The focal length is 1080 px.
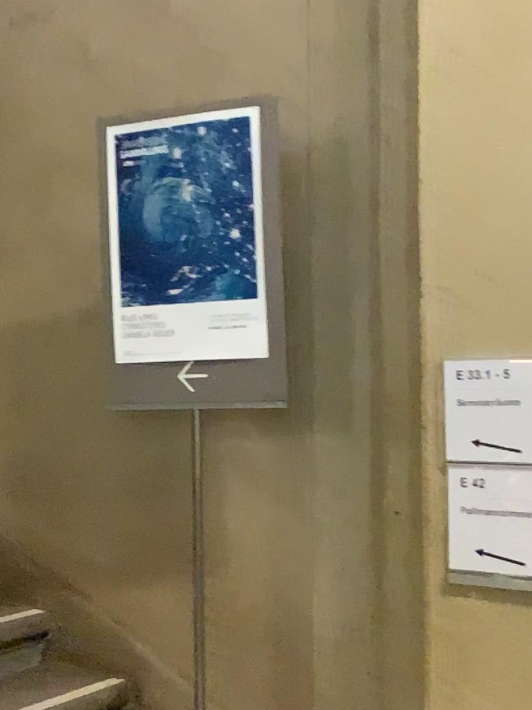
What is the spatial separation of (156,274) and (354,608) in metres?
0.96

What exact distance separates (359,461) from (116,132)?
1.01m

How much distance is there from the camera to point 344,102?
8.99ft

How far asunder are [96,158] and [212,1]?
1.91 ft

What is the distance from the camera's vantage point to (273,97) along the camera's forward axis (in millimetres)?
2859

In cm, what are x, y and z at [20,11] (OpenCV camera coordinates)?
(-78, -109, 343)

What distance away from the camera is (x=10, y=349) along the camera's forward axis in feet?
11.2

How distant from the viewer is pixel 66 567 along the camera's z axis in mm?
3240

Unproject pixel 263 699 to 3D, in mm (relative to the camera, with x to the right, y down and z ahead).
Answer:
(-7, 907, 2837)

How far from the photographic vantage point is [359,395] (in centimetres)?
266

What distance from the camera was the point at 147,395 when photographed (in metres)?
2.69

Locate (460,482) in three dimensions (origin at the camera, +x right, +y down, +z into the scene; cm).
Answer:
(39, 25, 215)

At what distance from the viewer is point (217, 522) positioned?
2.95m

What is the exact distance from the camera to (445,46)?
2205 millimetres

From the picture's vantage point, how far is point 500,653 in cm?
210
